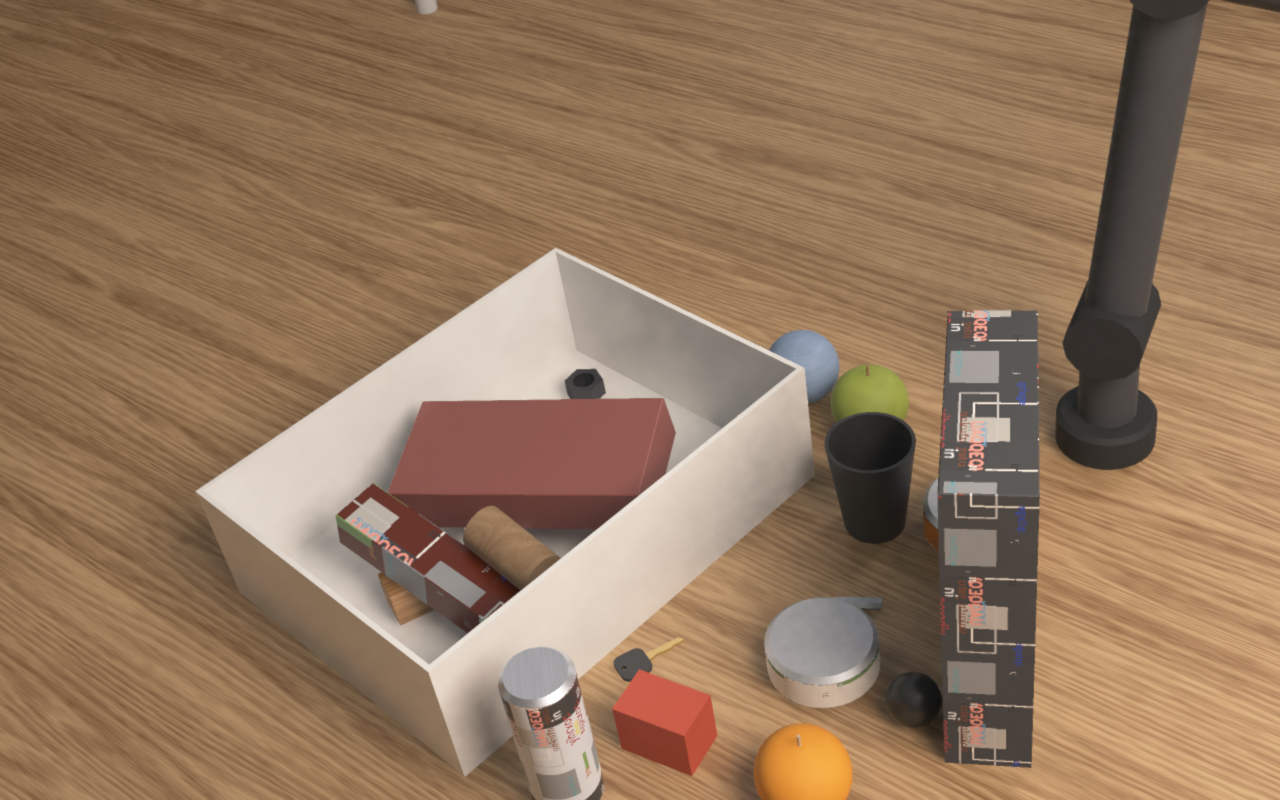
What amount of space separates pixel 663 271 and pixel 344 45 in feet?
2.379

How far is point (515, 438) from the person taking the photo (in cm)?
132.6

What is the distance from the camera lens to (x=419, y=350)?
1.393 metres

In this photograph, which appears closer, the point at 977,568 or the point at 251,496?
the point at 977,568

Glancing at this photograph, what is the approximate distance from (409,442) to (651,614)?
258mm

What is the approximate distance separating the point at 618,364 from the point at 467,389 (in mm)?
146

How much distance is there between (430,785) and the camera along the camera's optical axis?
1177 millimetres

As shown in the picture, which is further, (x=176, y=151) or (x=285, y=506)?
(x=176, y=151)

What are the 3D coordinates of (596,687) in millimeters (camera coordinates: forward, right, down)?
(1225, -33, 221)

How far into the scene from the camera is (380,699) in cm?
122.7

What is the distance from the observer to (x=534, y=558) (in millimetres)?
1214

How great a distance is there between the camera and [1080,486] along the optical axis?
131.5cm

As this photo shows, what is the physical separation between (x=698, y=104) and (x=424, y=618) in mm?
811

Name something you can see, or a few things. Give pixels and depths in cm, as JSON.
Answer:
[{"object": "ball", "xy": [913, 699], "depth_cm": 113.1}, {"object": "box", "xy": [533, 459], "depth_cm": 130.4}]

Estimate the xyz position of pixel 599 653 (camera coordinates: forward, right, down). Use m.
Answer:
(1.241, -0.031, 0.197)

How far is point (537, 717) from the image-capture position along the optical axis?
3.470 ft

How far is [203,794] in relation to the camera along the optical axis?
1200 mm
